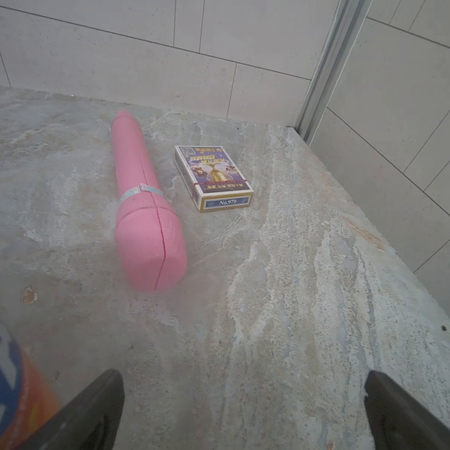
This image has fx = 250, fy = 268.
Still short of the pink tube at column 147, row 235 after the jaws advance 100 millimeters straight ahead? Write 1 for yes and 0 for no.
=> 0
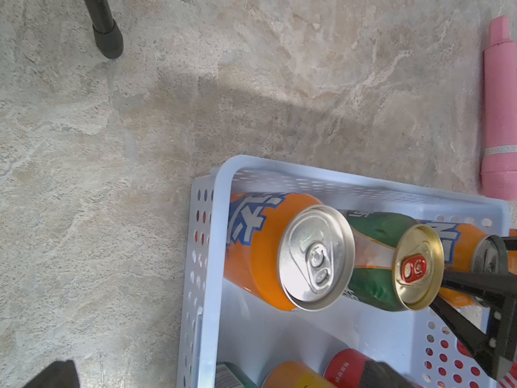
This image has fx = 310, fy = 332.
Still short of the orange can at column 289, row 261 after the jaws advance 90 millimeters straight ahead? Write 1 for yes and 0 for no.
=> 0
